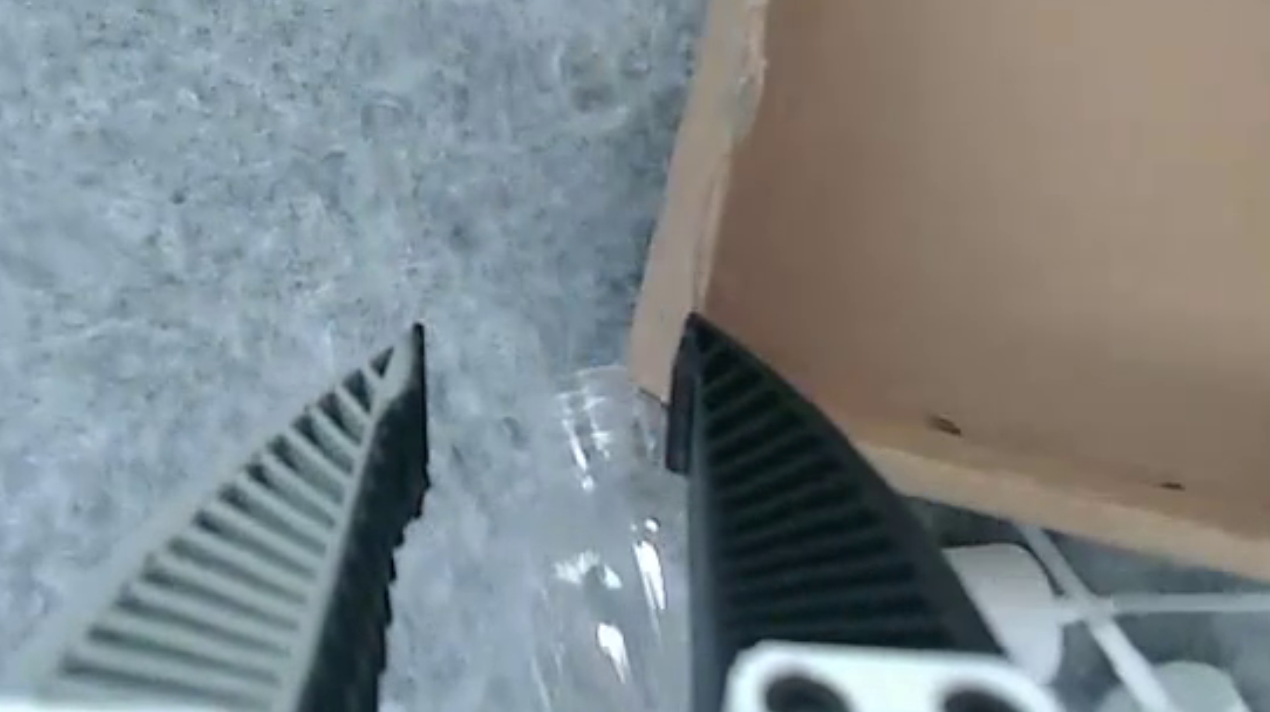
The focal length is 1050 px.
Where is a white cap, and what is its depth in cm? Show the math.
Location: (1004, 579)
Edges: (985, 547), (1059, 669)
Size in pixels = √((1059 − 985)² + (669 − 547)²) = 143 px
Actual size ≈ 2.2 cm
Depth = focal length × actual size ÷ size in pixels = 1050 × 2.2 ÷ 143 = 16.2 cm
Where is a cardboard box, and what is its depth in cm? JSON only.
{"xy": [982, 186], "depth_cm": 17.2}
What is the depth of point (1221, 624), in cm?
17.5
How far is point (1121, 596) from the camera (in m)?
0.17
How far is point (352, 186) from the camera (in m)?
0.17
